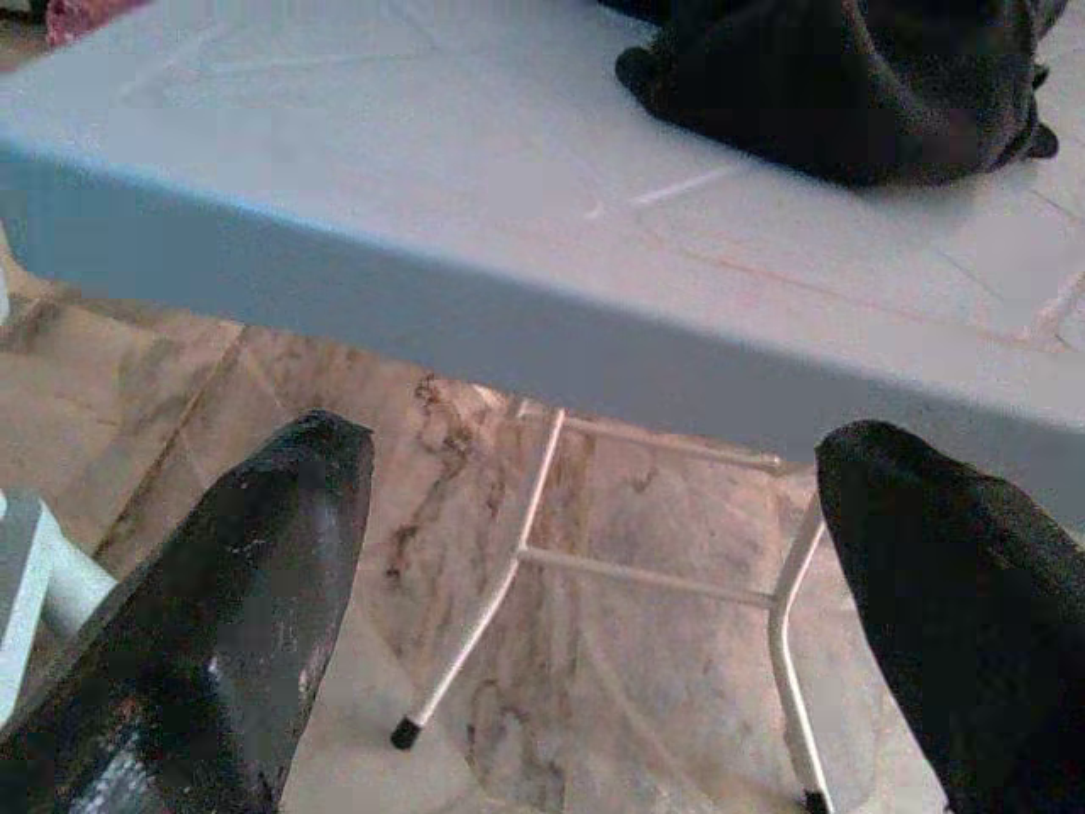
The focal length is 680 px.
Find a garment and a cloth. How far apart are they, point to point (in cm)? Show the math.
Garment: at (850, 92), depth: about 24.2 cm
Cloth: at (967, 580), depth: about 6.9 cm
Offset across the image: about 14.5 cm
Depth offset = 24.2 - 6.9 = 17.3 cm
Total distance = sqrt(offset across the image^2 + depth offset^2) = sqrt(14.5^2 + 17.3^2) = 22.6 cm
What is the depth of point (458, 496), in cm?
102.5
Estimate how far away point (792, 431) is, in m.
0.20
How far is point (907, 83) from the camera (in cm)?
24.3
